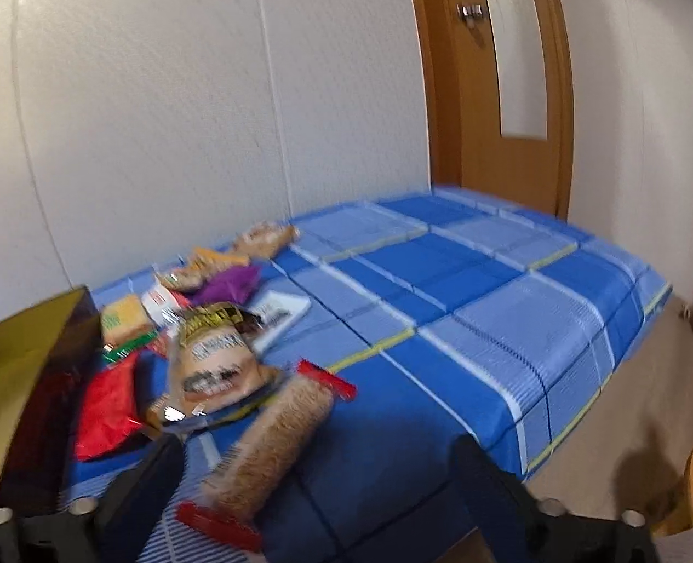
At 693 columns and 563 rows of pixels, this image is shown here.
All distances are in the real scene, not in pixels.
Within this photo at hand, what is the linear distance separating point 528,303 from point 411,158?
0.519 m

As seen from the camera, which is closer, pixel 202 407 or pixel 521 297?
pixel 202 407

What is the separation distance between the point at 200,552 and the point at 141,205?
47.1cm

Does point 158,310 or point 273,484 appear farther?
point 158,310

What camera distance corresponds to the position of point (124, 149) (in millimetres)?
387

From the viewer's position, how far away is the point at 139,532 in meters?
0.056

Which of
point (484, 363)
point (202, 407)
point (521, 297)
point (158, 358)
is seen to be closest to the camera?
point (202, 407)

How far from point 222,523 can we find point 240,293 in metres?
0.211

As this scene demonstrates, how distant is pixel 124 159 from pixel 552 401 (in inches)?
22.61

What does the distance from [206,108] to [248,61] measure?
10.8 cm

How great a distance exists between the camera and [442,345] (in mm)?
237

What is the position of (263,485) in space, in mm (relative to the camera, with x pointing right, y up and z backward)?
(-37, -94, -131)

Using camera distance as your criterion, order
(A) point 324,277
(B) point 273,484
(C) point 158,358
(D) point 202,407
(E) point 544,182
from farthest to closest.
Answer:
(E) point 544,182, (A) point 324,277, (C) point 158,358, (D) point 202,407, (B) point 273,484

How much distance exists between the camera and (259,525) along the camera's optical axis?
0.124 meters

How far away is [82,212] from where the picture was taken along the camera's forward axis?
37.5cm

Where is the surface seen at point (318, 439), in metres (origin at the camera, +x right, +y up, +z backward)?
(-0.015, -0.087, -0.171)

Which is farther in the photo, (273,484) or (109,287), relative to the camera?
(109,287)

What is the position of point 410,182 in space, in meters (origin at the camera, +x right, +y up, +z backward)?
(0.145, 0.226, -0.726)

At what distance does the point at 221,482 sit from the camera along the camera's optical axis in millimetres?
126

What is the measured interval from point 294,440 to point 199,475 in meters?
0.061

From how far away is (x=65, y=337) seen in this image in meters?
0.206

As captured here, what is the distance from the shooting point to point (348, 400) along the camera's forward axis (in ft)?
0.643

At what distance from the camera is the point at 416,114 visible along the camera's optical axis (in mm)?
676
